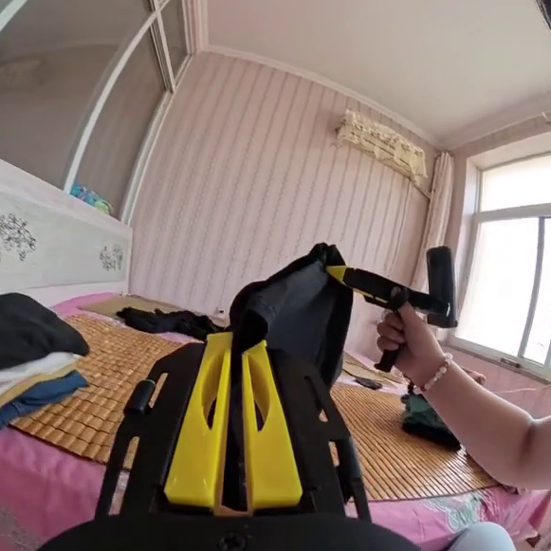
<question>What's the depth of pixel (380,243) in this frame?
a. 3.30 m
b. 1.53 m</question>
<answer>a.</answer>
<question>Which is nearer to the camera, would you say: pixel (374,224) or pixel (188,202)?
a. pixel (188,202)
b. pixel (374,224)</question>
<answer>a.</answer>
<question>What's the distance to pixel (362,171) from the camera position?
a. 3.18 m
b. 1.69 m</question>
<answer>a.</answer>
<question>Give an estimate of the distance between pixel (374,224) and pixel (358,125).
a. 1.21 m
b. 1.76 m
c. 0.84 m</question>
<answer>a.</answer>
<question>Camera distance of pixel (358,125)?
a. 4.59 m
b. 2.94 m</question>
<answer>b.</answer>
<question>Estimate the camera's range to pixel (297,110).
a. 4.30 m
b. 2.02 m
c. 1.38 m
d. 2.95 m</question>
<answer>d.</answer>
